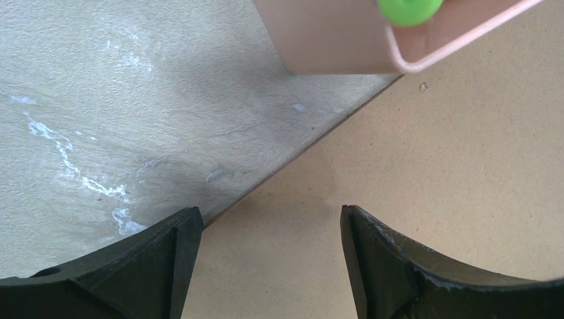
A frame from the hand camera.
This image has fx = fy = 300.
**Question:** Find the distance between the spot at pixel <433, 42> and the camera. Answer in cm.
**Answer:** 6.7

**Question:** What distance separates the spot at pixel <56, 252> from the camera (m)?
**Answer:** 0.140

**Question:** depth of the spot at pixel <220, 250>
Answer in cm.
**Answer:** 15.9

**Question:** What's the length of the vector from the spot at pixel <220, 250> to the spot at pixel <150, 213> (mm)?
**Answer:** 40

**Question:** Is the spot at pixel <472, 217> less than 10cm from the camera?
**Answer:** No.

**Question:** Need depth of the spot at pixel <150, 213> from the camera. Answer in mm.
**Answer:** 146

